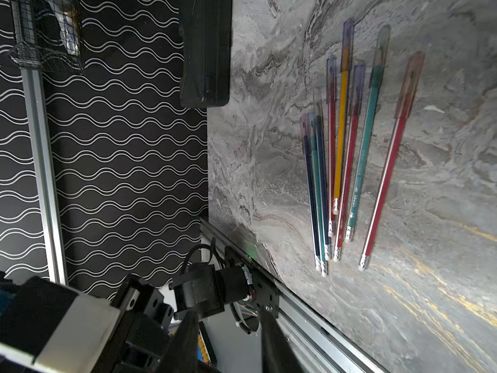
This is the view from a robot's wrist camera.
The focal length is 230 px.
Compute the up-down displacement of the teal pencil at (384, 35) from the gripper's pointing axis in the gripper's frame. 11 centimeters up
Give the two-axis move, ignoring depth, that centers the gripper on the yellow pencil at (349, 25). 12 centimeters right and 13 centimeters up
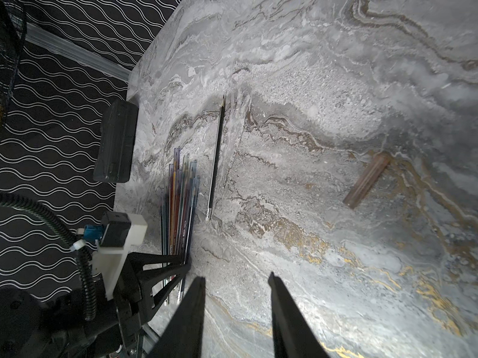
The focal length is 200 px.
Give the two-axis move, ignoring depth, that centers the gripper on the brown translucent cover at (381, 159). 11 centimeters right and 3 centimeters up
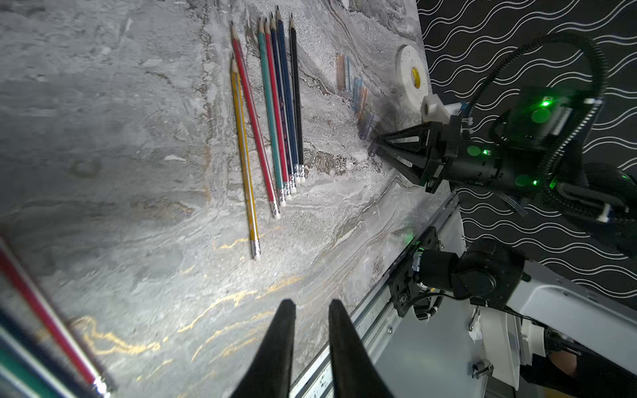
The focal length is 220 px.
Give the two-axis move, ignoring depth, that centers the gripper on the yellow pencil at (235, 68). 7 centimeters left and 9 centimeters up
